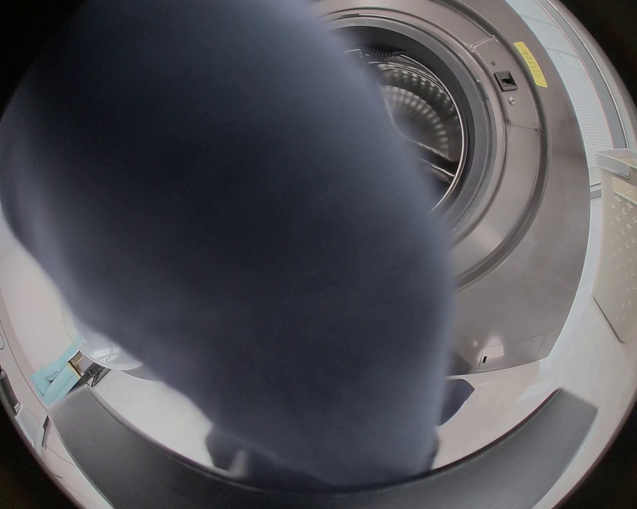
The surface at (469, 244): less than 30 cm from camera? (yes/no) yes
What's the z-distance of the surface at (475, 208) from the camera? 13.9 cm
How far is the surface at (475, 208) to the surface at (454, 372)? 32.4 cm
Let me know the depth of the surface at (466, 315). 18.9 cm
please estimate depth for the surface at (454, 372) 24.3 cm
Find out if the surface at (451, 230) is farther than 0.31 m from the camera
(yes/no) no
